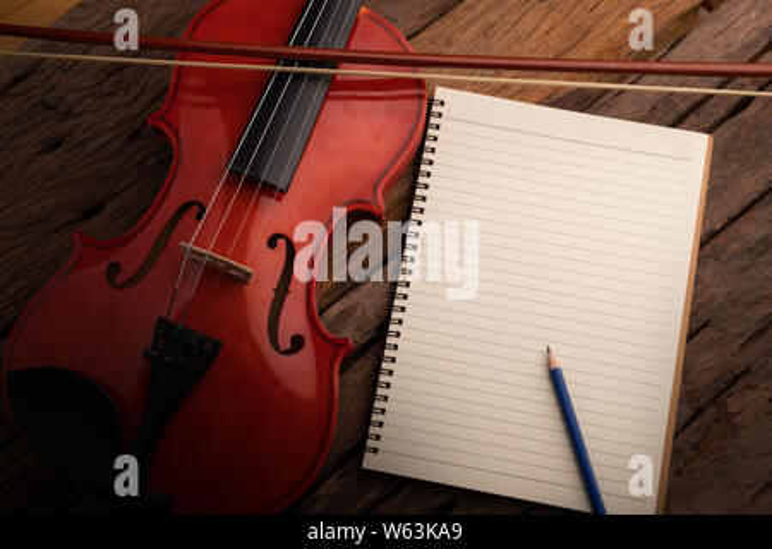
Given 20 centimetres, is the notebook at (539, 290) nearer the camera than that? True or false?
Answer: False
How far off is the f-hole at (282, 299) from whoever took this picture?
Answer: 40.6 centimetres
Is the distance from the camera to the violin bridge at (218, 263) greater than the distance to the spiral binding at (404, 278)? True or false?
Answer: False
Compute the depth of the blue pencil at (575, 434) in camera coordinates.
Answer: 43.7 centimetres
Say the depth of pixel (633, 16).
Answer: 50.0 centimetres
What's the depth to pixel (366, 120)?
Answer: 43.5 centimetres
